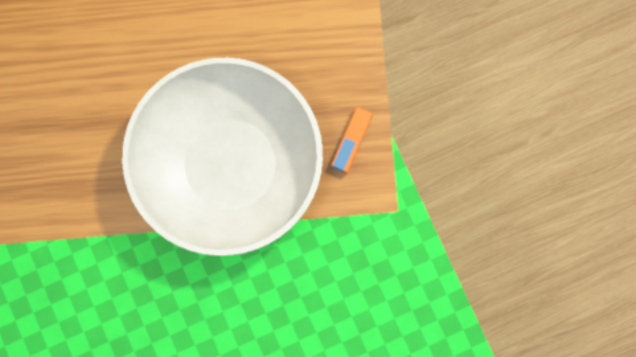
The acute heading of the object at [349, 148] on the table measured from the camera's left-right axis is 66 degrees.
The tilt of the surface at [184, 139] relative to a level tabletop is 23 degrees.
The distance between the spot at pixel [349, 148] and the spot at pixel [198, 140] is 0.144 metres.
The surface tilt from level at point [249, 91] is 38 degrees.
